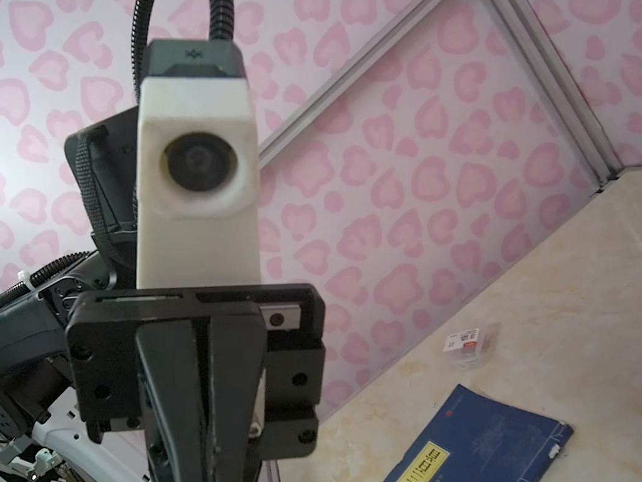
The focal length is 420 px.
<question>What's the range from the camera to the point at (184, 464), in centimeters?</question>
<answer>It's roughly 10.1 centimeters from the lens.</answer>
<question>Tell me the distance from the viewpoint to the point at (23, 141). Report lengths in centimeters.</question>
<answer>It's 63.6 centimeters away.</answer>
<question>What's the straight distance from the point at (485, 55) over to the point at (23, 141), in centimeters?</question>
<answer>They're about 78.3 centimeters apart.</answer>
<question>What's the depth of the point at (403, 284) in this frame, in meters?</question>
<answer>Looks like 0.801 meters.</answer>
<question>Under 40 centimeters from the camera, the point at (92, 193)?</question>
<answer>Yes.</answer>
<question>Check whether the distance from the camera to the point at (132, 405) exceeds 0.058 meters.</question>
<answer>Yes.</answer>
